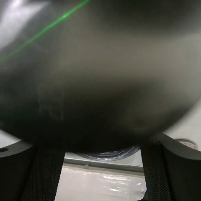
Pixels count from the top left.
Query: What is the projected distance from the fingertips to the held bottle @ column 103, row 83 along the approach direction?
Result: 6.5 cm
